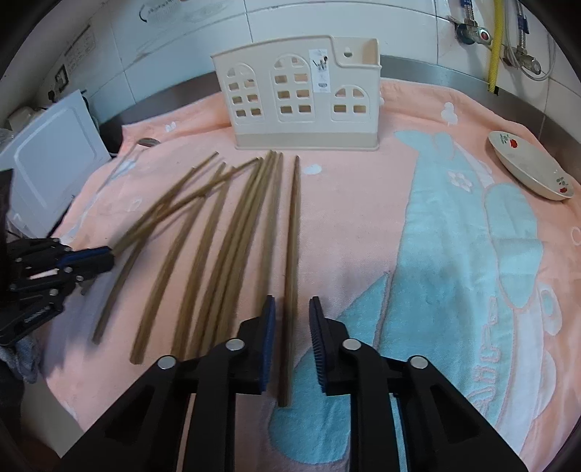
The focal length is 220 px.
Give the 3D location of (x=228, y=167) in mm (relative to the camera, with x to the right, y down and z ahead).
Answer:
(-76, -98, 255)

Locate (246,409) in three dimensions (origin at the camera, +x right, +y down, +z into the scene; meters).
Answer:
(-0.024, 0.088, 0.096)

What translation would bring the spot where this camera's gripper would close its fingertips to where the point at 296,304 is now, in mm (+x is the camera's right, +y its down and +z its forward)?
(3, -1, 4)

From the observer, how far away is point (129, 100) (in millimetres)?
359

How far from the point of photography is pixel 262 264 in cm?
15.5

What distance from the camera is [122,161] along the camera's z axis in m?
0.334

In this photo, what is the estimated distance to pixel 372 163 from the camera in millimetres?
222

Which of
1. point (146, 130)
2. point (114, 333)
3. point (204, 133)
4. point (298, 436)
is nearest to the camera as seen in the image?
point (298, 436)

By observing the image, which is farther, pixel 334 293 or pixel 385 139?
pixel 385 139

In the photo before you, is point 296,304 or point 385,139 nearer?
point 296,304

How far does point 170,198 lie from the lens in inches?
9.13

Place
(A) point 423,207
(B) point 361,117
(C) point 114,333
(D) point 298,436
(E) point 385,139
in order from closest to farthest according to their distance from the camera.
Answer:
(D) point 298,436, (C) point 114,333, (A) point 423,207, (B) point 361,117, (E) point 385,139

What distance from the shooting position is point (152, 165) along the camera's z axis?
12.25 inches

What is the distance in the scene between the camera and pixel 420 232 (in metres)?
0.154

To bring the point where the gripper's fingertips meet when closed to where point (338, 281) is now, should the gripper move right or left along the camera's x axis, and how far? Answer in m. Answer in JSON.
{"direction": "right", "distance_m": 0.030}

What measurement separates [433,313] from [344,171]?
16.1 centimetres

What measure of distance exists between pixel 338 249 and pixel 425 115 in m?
0.333

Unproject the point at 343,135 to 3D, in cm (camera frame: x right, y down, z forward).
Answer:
(6.3, -13.1, 23.3)

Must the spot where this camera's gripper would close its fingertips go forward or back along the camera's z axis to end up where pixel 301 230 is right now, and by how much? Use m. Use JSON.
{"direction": "forward", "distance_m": 0.042}

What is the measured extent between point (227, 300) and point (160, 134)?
46.6cm

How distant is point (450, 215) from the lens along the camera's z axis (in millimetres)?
160

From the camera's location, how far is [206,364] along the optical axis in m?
0.065

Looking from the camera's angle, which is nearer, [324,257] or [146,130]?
[324,257]

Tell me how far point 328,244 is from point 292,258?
2.9 centimetres

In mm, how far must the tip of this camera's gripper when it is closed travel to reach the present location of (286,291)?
13

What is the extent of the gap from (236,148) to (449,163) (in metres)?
0.286
